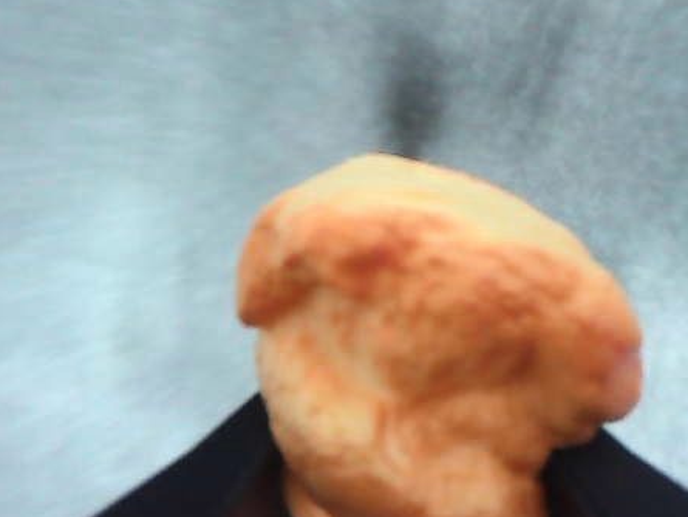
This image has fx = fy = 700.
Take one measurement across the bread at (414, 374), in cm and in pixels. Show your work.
Physical span ~ 4.6 cm
Edge pixels: (258, 362), (638, 392)
Apparent span = sqrt((638 - 258)**2 + (392 - 362)**2) = 381 px
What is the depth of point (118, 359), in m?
0.18
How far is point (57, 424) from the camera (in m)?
0.18
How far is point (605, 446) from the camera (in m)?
0.09
